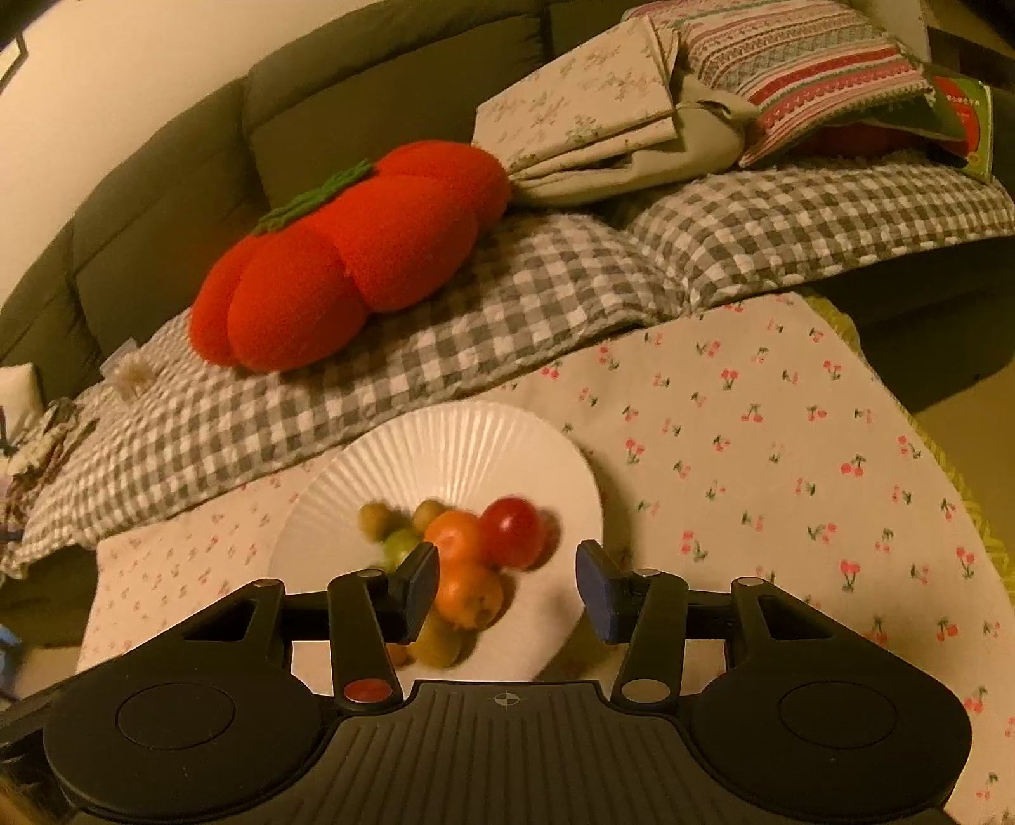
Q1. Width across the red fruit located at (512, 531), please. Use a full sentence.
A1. The estimated width of the red fruit located at (512, 531) is 3.3 centimetres.

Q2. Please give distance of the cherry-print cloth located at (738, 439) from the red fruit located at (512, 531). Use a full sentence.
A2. Going straight from the cherry-print cloth located at (738, 439) to the red fruit located at (512, 531) covers 15.3 centimetres.

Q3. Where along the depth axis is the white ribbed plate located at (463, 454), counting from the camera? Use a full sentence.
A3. Looking through the camera, the white ribbed plate located at (463, 454) is about 30.5 centimetres away.

